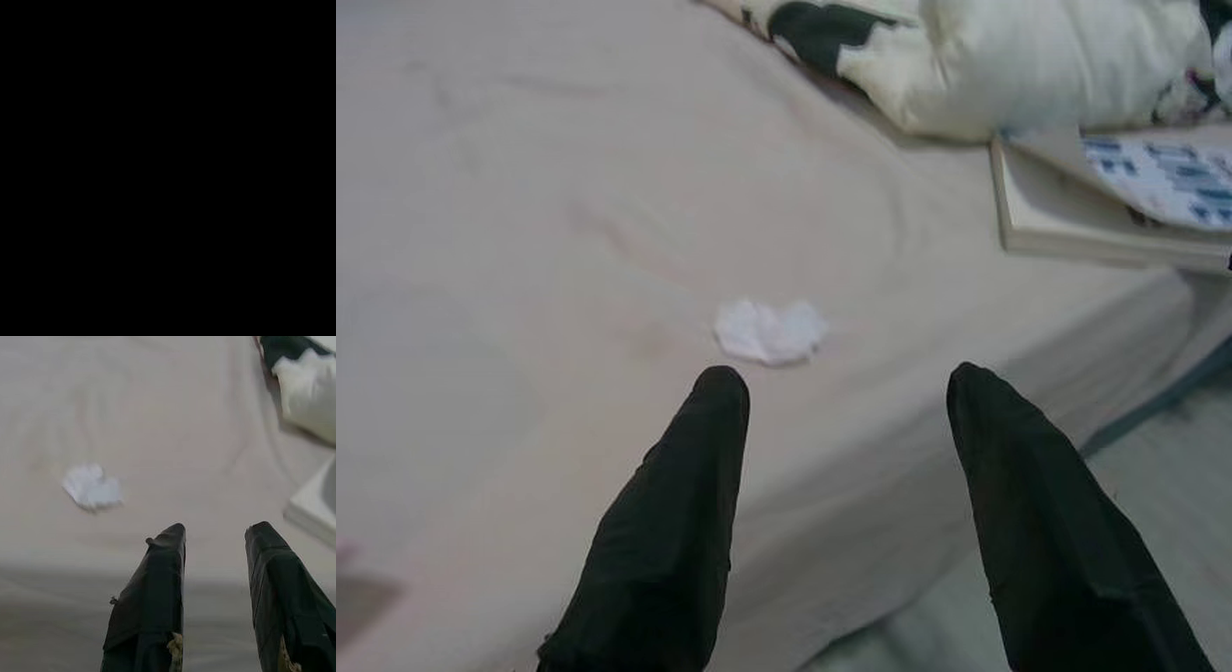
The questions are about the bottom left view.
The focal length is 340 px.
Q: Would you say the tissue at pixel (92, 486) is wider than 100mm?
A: no
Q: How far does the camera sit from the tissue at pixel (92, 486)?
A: 13.7in or so.
